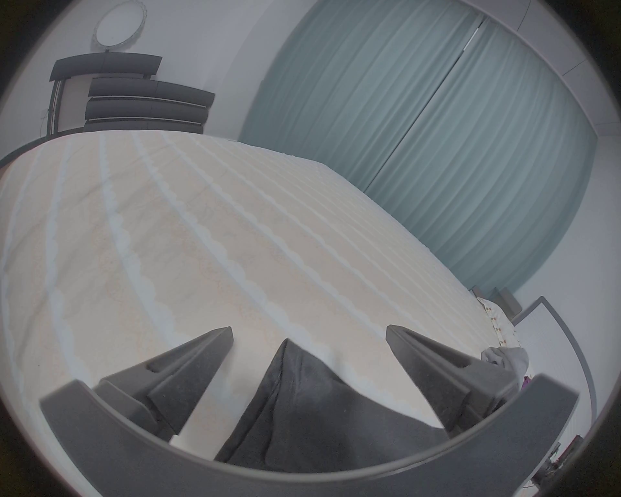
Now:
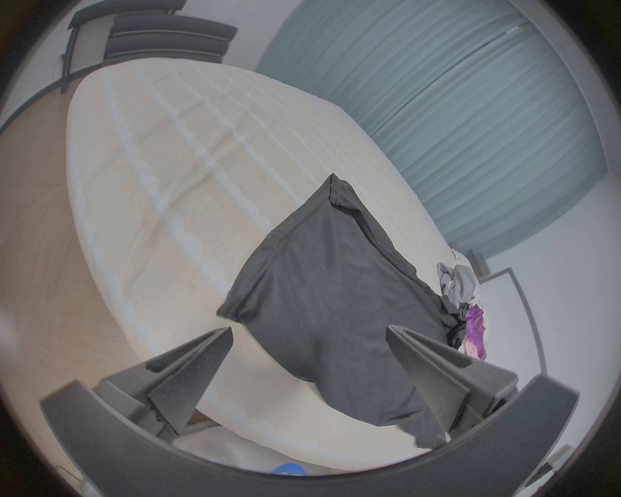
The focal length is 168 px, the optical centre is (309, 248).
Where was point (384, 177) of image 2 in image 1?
[395, 251]
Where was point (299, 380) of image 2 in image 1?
out of view
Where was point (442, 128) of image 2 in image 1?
[439, 163]
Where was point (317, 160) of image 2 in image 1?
[251, 305]
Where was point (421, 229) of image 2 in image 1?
[455, 309]
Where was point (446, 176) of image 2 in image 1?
[455, 215]
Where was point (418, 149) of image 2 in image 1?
[418, 193]
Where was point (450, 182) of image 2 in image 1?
[460, 220]
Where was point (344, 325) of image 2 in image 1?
out of view
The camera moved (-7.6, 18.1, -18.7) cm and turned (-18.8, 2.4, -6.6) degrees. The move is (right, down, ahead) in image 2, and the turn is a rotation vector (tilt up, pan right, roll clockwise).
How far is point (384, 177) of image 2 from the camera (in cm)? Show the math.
In image 1: (395, 251)
Lens distortion: too large to triangulate
Estimated depth ≈ 62.8 cm
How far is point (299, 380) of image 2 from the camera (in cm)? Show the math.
In image 1: out of view, so can't triangulate
Estimated depth ≈ 12.9 cm
